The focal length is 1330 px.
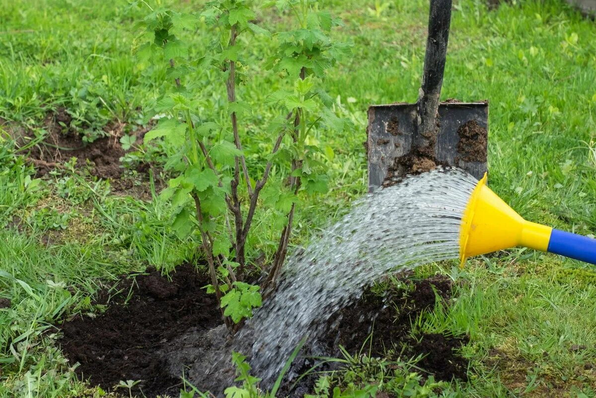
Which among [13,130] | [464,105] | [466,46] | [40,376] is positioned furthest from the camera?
[466,46]

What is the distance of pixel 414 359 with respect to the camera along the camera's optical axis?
4773mm

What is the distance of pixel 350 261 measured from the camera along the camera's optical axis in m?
5.50

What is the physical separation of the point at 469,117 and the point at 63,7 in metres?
6.50

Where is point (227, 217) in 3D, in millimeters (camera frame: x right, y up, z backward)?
(-276, -73, -5176)

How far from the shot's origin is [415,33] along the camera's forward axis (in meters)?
11.2

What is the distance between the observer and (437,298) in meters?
5.18

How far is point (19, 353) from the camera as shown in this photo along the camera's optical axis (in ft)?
16.3

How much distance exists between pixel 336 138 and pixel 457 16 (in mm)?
3799

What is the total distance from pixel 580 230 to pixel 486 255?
1.80 ft

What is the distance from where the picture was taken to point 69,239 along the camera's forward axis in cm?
639

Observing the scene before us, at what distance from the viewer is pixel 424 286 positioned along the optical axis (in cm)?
547

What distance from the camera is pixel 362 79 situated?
30.3ft

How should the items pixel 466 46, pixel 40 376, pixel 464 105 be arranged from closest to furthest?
pixel 40 376 < pixel 464 105 < pixel 466 46

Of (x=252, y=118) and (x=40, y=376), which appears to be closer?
(x=40, y=376)

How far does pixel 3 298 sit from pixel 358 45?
566 cm

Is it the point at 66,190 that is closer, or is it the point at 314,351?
the point at 314,351

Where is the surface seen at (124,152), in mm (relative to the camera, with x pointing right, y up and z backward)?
(-1010, 270, -7719)

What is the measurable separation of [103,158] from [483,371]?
355 cm

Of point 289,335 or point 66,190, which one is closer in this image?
point 289,335

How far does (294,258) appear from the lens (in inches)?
229

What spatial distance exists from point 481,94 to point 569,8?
9.68ft

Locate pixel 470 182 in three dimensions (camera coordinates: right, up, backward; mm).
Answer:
(757, 73, -5824)
